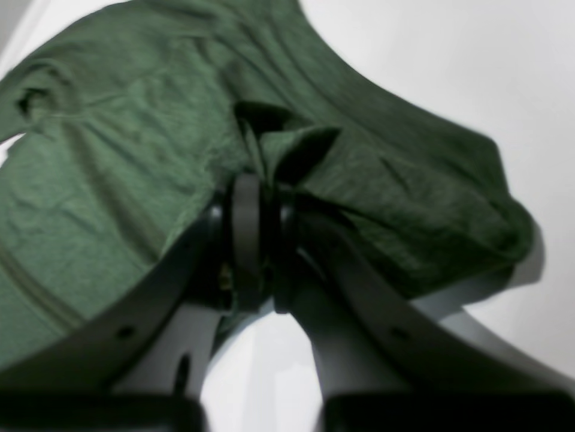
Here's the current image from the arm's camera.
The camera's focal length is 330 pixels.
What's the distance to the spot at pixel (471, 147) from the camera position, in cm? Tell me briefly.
In camera coordinates, the spot at pixel (471, 147) has a depth of 12.8 cm.
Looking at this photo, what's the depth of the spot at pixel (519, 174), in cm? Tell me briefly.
The spot at pixel (519, 174) sits 12.2 cm from the camera.
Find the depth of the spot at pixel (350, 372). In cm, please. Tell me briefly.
The camera sees the spot at pixel (350, 372) at a depth of 6.7 cm.
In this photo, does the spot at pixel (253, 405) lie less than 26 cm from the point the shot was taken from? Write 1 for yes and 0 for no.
1
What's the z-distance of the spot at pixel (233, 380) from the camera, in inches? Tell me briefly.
The camera is separated from the spot at pixel (233, 380) by 6.5 in.
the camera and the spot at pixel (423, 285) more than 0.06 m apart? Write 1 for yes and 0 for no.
1
